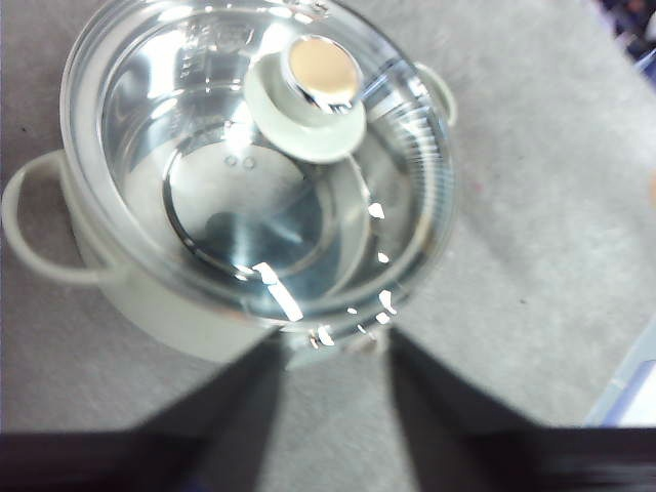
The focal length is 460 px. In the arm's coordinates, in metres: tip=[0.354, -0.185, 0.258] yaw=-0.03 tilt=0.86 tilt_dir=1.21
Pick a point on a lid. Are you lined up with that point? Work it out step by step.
Lid: pixel (257, 154)
Going straight down, the gripper lands at: (219, 418)
Offset right in the picture ≈ 0.005 m
Offset up in the picture ≈ 0.209 m
Picture right, in the arm's axes = (cos(yaw), sin(yaw)) = (cos(-0.03), sin(-0.03)) = (1.000, -0.030)
Picture up, in the arm's axes = (-sin(yaw), cos(yaw)) = (0.030, 1.000)
Move = offset right · picture right + offset up · picture up = 0.005 · (1.000, -0.030) + 0.209 · (0.030, 1.000) = (0.011, 0.209) m
Goal = tip + move = (0.354, -0.185) + (0.011, 0.209) = (0.365, 0.024) m
Length of the move = √(0.011² + 0.209²) = 0.209 m
Lined up (within 0.02 m)? 0.209 ≥ 0.02, so no
